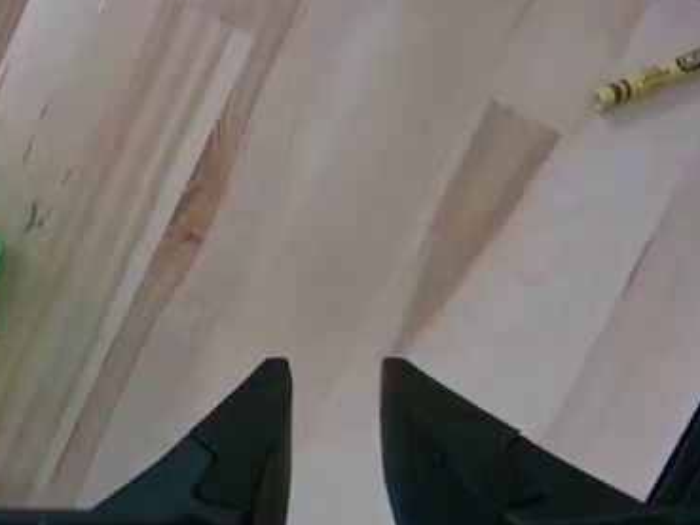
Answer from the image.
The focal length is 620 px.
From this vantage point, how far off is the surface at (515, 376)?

25.8cm.

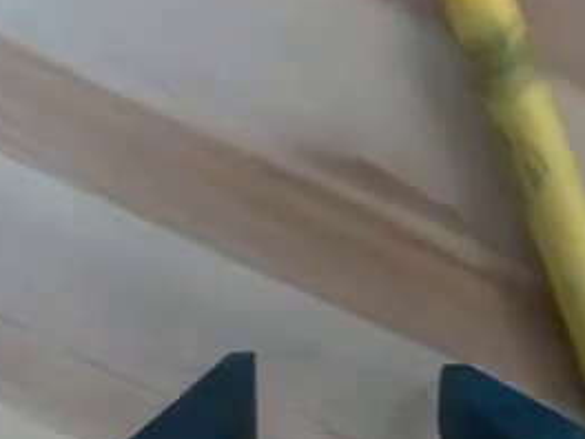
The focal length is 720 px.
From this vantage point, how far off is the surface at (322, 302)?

11.2cm.

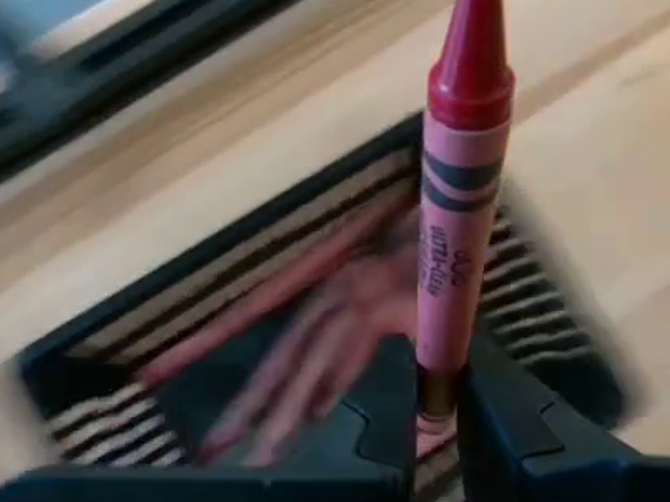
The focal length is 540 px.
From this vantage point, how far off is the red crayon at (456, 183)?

6.0cm.

